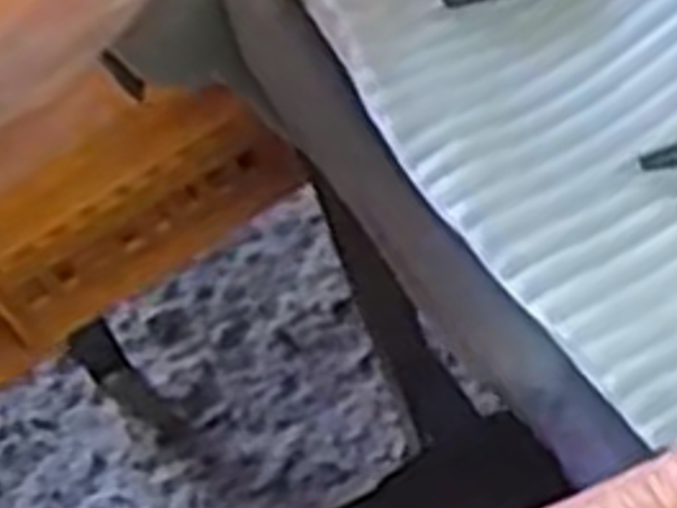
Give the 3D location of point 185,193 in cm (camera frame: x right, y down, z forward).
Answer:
(-5.4, -2.2, 63.2)

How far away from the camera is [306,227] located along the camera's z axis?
3.248 feet

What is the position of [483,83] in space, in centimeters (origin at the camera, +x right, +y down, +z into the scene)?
(3.3, -3.9, 39.7)

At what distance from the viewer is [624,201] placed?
38.6cm

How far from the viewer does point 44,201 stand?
0.57 metres

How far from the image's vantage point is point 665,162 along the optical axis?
39.0cm

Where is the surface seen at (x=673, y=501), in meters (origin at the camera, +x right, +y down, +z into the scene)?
(0.053, 0.039, 0.270)

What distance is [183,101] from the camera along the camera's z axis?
57.8cm

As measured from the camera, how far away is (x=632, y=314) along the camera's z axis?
0.37 metres

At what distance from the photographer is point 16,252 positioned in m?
0.59

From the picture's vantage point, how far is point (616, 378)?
0.36m

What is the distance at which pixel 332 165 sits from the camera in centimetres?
45.1
